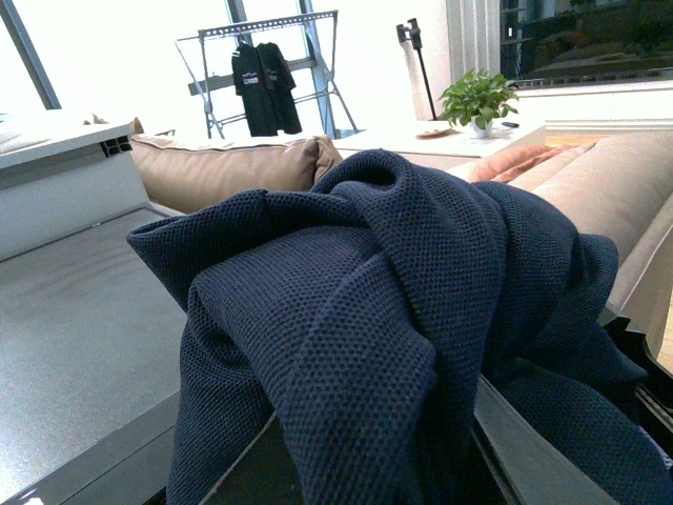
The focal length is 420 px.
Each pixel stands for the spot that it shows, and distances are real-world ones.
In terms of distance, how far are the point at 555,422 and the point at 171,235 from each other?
0.309 feet

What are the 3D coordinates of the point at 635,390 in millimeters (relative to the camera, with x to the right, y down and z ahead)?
(86, 38, 119)

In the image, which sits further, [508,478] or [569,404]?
[569,404]

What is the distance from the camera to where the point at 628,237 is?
632 millimetres

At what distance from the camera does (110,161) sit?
2.049 feet

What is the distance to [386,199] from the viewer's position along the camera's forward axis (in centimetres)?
7.4

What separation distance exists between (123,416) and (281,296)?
202 millimetres

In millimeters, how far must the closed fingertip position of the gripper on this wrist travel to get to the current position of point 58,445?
202

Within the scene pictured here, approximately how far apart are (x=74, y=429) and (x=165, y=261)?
191 millimetres

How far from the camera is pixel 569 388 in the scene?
99 mm

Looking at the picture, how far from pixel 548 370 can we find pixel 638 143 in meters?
0.971

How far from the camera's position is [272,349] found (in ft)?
0.208

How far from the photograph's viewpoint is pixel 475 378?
0.066 m

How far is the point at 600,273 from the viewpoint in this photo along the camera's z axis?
113mm

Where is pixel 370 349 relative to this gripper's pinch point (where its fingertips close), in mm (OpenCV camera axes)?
(-5, -6, -42)

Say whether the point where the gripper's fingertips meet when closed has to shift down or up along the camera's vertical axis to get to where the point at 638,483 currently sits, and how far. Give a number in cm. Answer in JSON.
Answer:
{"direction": "down", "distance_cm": 2.8}

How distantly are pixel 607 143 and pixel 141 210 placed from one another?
2.997 ft

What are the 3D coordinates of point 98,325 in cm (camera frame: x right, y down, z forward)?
(-18.5, 5.2, 32.5)

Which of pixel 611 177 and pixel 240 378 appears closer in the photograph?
pixel 240 378

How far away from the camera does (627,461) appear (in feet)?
0.290

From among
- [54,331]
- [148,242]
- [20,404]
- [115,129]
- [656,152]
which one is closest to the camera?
[148,242]

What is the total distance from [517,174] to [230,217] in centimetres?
99.0

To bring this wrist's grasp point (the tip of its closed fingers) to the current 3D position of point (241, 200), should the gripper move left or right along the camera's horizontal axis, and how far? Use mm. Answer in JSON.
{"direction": "left", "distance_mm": 29}

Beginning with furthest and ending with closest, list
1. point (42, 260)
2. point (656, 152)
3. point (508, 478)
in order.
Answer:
point (656, 152) > point (42, 260) > point (508, 478)

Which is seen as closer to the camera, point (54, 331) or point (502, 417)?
point (502, 417)

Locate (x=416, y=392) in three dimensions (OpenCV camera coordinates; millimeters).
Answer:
(11, 19, 59)

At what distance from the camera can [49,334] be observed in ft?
1.075
